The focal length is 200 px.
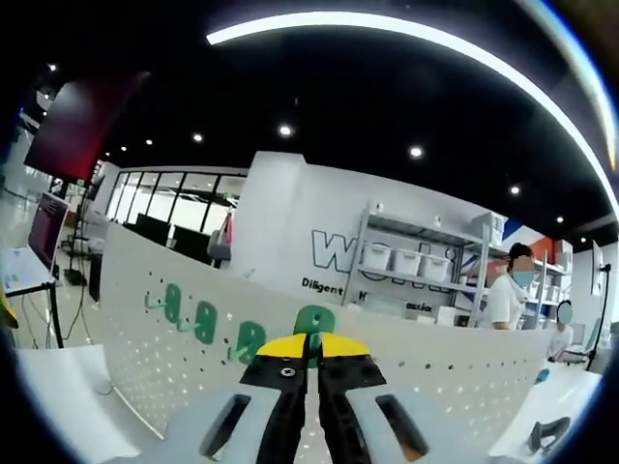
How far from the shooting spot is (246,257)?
248.8cm

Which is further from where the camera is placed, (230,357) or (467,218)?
(467,218)

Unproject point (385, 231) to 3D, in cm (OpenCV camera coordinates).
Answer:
(92.6, -9.9, 249.9)

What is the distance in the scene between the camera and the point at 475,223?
2.15 m

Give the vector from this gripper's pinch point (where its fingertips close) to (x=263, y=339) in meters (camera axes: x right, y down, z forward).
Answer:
(-0.053, 0.030, 0.028)

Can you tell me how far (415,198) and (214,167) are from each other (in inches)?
146.53

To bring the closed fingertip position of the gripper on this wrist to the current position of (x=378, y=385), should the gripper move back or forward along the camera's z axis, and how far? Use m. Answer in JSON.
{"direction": "back", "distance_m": 0.071}

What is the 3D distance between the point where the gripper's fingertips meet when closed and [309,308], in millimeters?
17

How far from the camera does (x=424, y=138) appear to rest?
2.04m

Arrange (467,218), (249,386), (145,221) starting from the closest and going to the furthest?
(249,386), (145,221), (467,218)

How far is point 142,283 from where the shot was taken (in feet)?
0.62

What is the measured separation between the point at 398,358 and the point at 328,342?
0.271 feet

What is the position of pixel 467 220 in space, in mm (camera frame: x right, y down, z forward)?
(2269, -270, 2364)

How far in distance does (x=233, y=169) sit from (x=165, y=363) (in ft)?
13.17

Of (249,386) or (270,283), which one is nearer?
(249,386)

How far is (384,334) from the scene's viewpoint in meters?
0.14

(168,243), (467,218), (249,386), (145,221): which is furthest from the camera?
(168,243)

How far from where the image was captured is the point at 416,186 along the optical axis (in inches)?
101.94

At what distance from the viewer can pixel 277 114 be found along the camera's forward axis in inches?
95.04

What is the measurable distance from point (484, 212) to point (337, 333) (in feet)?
11.42

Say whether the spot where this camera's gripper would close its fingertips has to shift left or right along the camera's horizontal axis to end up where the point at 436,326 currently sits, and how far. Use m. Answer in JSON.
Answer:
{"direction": "right", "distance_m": 0.091}

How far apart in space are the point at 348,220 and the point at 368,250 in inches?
29.08

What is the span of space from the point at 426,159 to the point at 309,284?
2310 mm

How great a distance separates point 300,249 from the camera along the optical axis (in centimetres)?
263.7

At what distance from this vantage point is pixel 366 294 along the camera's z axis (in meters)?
2.41

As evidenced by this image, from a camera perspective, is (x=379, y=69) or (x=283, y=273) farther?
(x=283, y=273)

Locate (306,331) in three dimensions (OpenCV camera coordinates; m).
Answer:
(-0.004, 0.058, 0.121)
